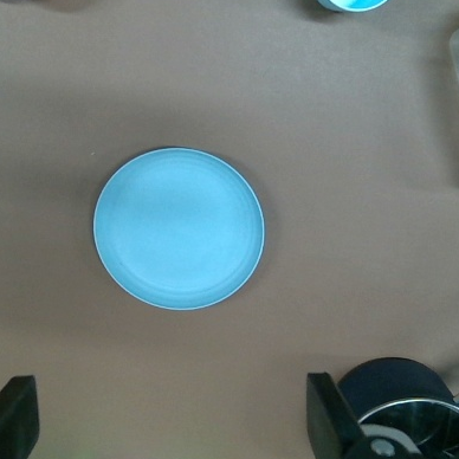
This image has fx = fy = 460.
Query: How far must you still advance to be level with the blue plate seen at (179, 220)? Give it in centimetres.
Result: 38.7cm in the pointing direction.
